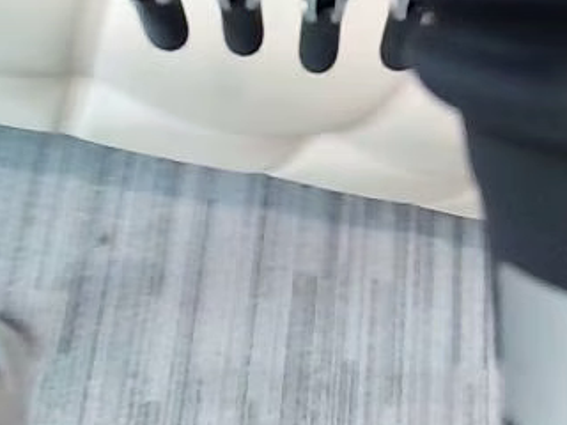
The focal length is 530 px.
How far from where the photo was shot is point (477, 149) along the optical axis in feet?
0.178

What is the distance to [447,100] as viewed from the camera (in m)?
0.052

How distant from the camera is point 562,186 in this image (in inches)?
1.91

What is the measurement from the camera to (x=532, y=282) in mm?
57

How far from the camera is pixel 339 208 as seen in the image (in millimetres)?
713

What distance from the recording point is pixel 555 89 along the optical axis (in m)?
0.043

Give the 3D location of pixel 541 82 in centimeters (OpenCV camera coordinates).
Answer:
(2.2, -1.1, 4.4)

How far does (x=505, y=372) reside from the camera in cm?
6.9

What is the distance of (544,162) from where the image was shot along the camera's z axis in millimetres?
48

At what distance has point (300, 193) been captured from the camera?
0.692 meters
